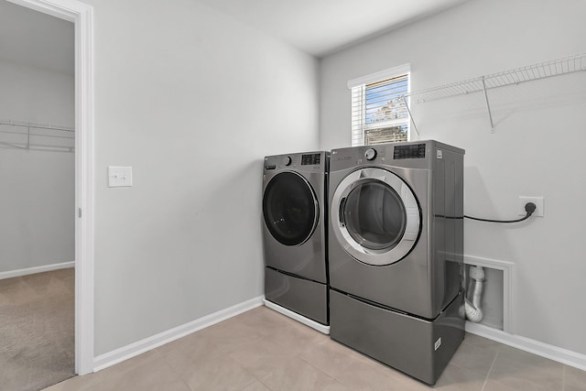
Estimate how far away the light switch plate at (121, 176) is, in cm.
168.5
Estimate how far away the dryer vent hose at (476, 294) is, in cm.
199.1
